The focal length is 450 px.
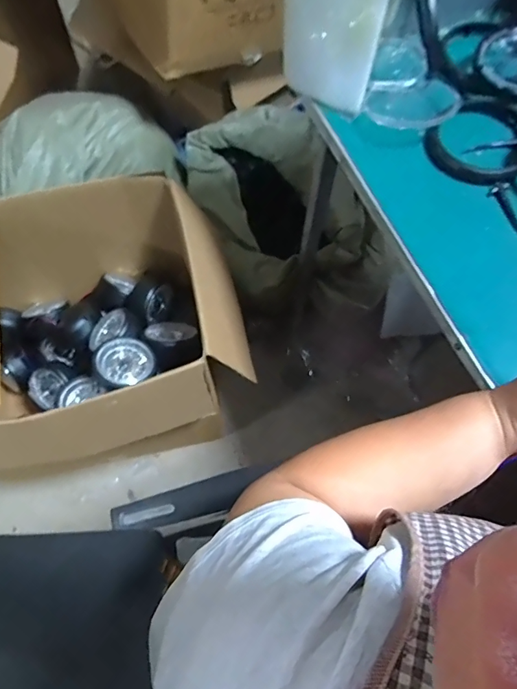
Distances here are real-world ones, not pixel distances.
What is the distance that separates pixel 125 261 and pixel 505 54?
0.86 metres

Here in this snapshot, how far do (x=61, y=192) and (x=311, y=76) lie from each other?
584 millimetres

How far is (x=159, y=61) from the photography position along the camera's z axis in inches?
42.12

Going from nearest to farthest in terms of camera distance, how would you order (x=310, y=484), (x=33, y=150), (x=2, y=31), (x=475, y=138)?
(x=310, y=484) < (x=475, y=138) < (x=33, y=150) < (x=2, y=31)

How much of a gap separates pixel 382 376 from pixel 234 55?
868mm

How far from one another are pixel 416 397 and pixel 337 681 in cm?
115.4

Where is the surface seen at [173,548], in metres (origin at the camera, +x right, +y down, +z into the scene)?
(-0.134, 0.325, 0.685)

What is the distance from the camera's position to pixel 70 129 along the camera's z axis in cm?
117.7

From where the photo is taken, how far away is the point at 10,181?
1.20 m

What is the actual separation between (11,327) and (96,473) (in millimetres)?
448

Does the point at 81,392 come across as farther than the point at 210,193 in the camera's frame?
No

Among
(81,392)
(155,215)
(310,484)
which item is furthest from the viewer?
(155,215)

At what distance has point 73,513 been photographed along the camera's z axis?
111.9cm

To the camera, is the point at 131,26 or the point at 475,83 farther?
the point at 131,26

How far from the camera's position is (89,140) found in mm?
1197

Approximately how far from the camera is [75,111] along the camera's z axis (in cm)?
119.8

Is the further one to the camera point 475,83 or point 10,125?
point 10,125

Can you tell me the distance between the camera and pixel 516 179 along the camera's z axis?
1.991 ft

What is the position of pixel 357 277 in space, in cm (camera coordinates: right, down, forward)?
(23.3, -15.6, 111.6)

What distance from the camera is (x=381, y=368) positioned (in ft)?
4.21

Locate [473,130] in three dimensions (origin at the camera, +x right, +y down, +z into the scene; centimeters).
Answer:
(28.1, -27.8, 64.3)

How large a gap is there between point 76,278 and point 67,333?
153 mm

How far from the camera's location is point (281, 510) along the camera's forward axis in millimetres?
323
